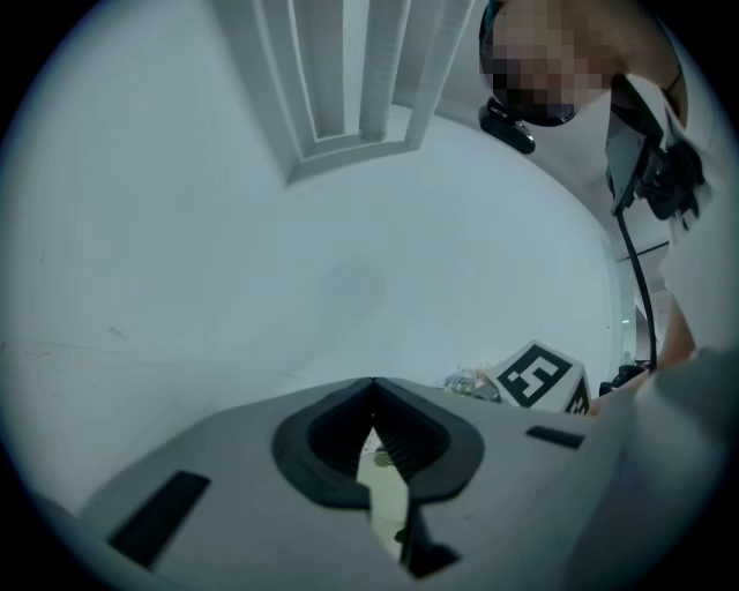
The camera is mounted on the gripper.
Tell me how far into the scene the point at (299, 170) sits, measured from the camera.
26.7 in
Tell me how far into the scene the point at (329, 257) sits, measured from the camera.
23.6 in
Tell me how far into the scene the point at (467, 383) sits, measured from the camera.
17.9 in
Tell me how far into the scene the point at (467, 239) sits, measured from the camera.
25.4 in
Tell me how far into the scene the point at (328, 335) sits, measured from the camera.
21.5 in
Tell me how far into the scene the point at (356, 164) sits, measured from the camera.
27.5 in
